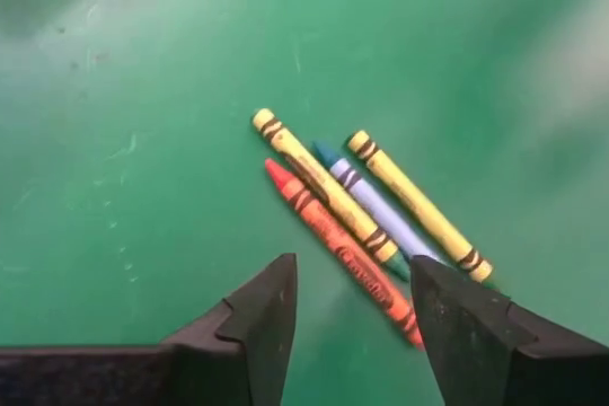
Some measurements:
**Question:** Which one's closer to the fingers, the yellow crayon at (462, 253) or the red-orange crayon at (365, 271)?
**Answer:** Closer one's the red-orange crayon.

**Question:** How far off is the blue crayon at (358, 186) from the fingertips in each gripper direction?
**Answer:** 0.4 cm right, 1.3 cm up and 4.3 cm forward to reach the blue crayon at (358, 186).

